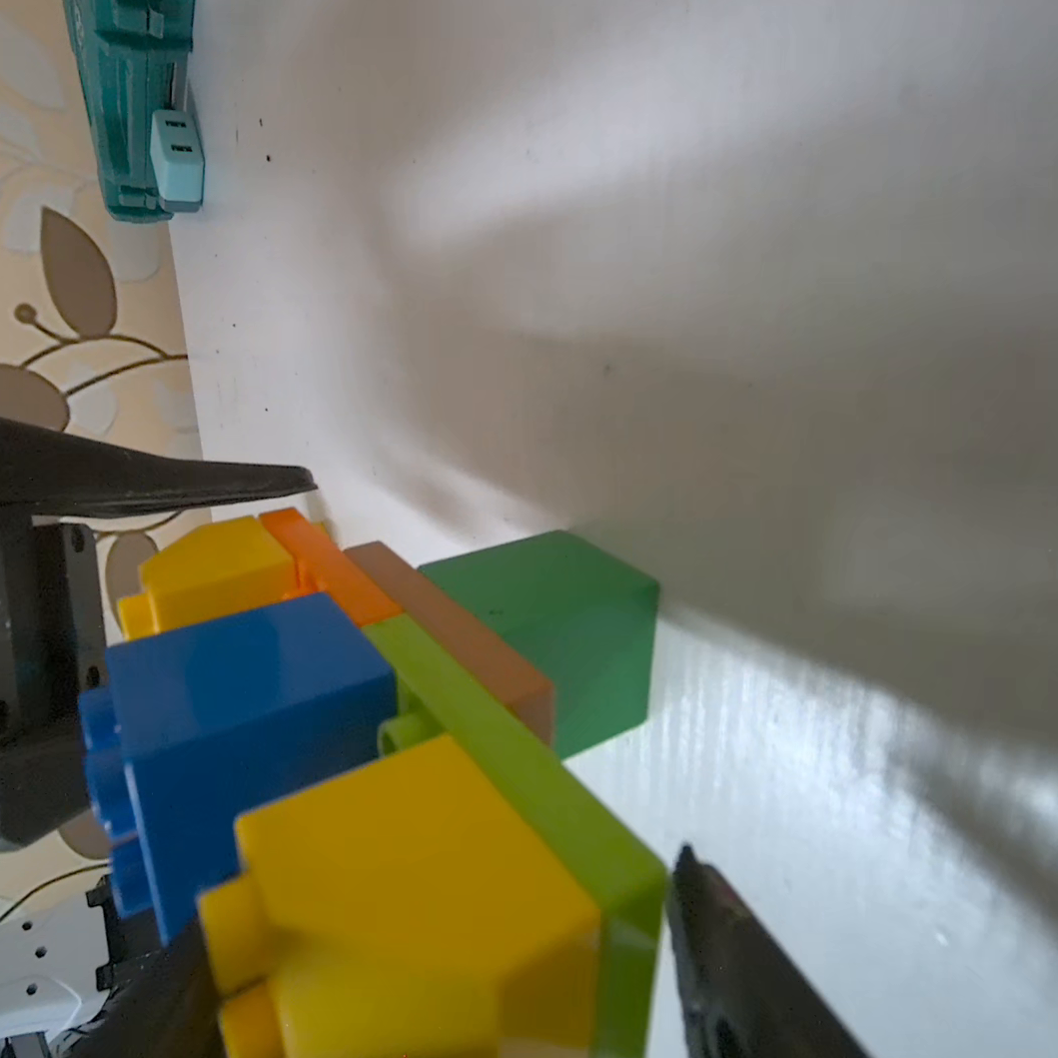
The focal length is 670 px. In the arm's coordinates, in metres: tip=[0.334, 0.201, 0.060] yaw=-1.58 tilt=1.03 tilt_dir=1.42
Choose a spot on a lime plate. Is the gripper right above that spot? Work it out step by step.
Lime plate: at (508, 762)
Going straight down, the gripper lands at: (728, 773)
Error right in the image ~ 0.004 m
Error up in the image ~ 0.025 m
Image right, in the arm's axes = (cos(yaw), sin(yaw)) = (cos(-1.58), sin(-1.58)) = (-0.009, -1.000)
Image up, in the arm's axes = (-sin(yaw), cos(yaw)) = (1.000, -0.009)
Move = error right * image right + error up * image up = 0.004 * (-0.009, -1.000) + 0.025 * (1.000, -0.009) = (0.025, -0.004) m
New position = tip + move = (0.334, 0.201) + (0.025, -0.004) = (0.359, 0.197) m
Length of the move = sqrt(0.025**2 + (-0.004)**2) = 0.025 m
Lined up (within 0.02 m)? 0.025 >= 0.02, so no
